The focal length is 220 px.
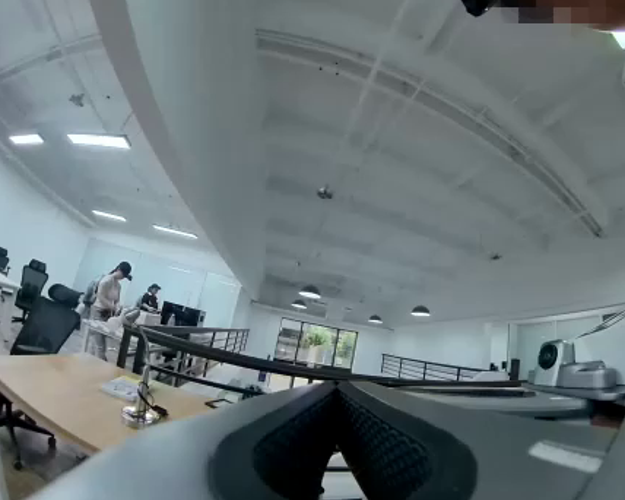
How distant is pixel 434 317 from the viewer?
570.6 centimetres

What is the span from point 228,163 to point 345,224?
297.3cm

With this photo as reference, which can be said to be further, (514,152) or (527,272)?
(527,272)

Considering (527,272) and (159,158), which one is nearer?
(159,158)

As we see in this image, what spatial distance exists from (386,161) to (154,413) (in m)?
3.38

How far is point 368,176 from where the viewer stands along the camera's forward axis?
3.26m

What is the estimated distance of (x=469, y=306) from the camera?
5.01 metres

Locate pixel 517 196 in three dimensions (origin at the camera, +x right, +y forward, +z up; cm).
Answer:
(307.7, 254.4, 91.8)

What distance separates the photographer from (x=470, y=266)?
16.207 feet

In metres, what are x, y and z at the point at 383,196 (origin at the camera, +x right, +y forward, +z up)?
(1.179, 3.594, 0.922)

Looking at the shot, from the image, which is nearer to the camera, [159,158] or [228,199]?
[159,158]

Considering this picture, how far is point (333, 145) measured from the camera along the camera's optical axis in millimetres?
2889

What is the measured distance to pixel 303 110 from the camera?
248.2 cm

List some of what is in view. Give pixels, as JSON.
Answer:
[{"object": "table", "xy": [45, 396]}, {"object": "lamp", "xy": [139, 396]}]

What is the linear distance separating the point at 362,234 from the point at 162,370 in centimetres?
444.0

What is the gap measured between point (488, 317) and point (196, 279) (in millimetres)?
7789

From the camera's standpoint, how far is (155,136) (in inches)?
47.80

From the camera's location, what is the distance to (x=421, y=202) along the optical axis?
3453 millimetres
